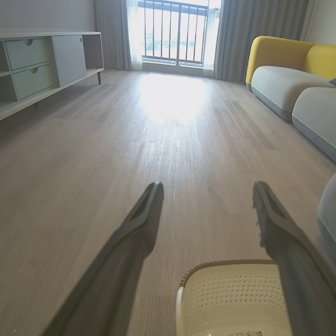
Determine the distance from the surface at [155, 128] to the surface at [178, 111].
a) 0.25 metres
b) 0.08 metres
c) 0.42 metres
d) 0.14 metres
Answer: c
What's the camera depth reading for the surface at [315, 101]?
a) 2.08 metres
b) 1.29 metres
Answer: b
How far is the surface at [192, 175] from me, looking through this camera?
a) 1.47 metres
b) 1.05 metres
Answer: b
